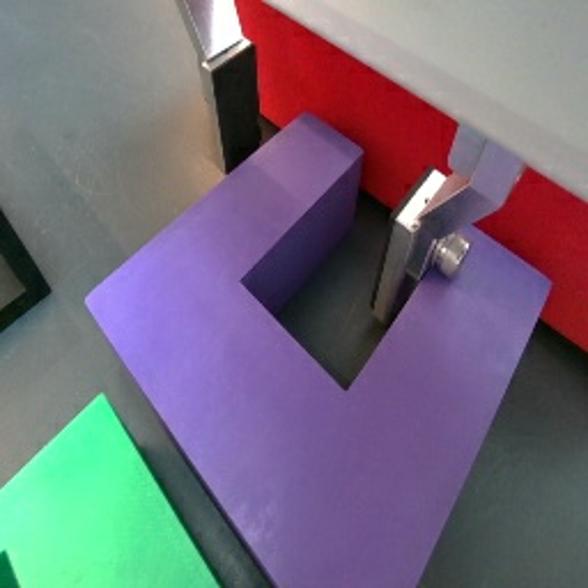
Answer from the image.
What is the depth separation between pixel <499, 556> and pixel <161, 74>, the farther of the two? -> roughly 0.117 m
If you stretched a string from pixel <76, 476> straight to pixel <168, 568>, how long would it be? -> roughly 0.027 m
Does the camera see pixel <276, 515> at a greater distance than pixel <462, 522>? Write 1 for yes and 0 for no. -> 0
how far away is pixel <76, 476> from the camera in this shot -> roughly 0.081 m
